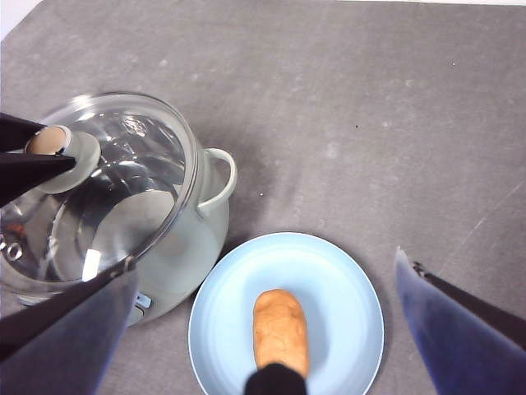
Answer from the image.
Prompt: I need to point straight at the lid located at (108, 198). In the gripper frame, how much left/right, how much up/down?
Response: left: 21.3 centimetres and down: 10.9 centimetres

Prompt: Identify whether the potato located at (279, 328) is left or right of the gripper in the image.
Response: right

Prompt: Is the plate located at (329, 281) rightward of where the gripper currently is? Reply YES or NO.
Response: YES

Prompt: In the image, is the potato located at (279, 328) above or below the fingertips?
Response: below

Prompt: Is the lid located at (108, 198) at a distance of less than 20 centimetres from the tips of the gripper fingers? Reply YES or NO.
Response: NO

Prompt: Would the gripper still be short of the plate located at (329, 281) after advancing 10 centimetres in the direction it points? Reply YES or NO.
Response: YES

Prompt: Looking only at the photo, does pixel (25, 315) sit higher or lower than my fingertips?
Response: lower

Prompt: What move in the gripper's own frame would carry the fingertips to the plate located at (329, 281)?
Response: right: 6.7 centimetres, down: 16.6 centimetres and forward: 23.7 centimetres

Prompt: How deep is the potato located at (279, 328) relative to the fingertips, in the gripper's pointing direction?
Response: 16.1 centimetres

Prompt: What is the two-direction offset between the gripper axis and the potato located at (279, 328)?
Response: right: 1.0 centimetres and down: 16.7 centimetres

